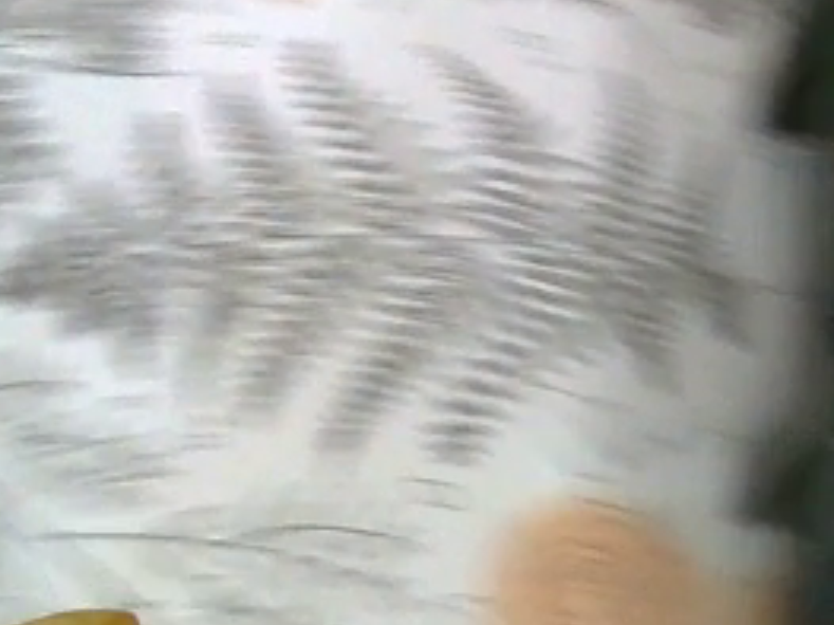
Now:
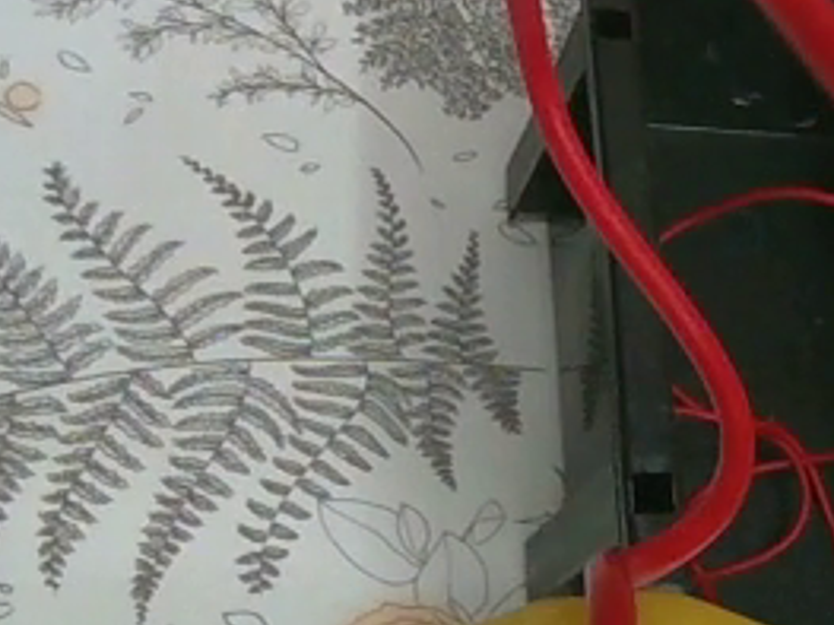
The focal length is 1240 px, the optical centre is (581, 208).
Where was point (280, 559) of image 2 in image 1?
[487, 438]
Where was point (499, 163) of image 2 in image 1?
[751, 81]
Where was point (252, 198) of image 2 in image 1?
[496, 89]
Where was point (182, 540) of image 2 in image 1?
[388, 403]
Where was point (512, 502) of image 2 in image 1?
[731, 417]
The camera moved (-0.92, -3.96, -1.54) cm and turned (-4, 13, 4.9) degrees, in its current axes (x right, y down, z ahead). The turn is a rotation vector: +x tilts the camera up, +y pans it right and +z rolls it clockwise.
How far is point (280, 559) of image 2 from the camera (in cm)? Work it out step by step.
Match in image 1: (487, 438)
Lens distortion: small
Corrected for the turn = (487, 438) rotated by (4, -13, -4.9) degrees = (214, 377)
Disparity in y = 377 - 559 = -182 px
Pixels from centre = 377 - 208 = 169 px
Depth = (focal length × move down - pixels from centre × move ahead) / disparity = (1240 × (-3.96) - 169 × (-1.54)) / (-182) = (-4910.4 - (-260.26)) / (-182) = -4650.14 / (-182) = 25.6 cm
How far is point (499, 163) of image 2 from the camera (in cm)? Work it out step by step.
Match in image 1: (751, 81)
Lens distortion: small
Corrected for the turn = (751, 81) rotated by (4, -13, -4.9) degrees = (454, -9)
Disparity in y = -9 - 163 = -172 px
Pixels from centre = -9 - 208 = -217 px
Depth = (focal length × move down - pixels from centre × move ahead) / disparity = (1240 × (-3.96) - (-217) × (-1.54)) / (-172) = (-4910.4 - 334.18) / (-172) = -5244.58 / (-172) = 30.5 cm
